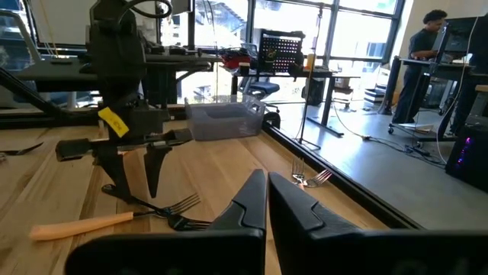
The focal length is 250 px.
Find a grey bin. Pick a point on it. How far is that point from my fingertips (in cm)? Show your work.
Where the fingertips would meet: pixel (272, 180), depth ~ 10.9 cm
Grey bin: pixel (224, 117), depth ~ 62.5 cm
Forward = object depth - fingertip depth = 62.5 - 10.9 = 51.6 cm
Right of the fingertips ~ -7.1 cm
Down from the fingertips ~ -7.1 cm
Distance = sqrt(forward**2 + right**2 + down**2) = sqrt(51.6**2 + (-7.1)**2 + (-7.1)**2) = 52.6 cm
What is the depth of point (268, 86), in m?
3.650
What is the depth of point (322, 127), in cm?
350.4
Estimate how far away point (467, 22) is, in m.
2.456
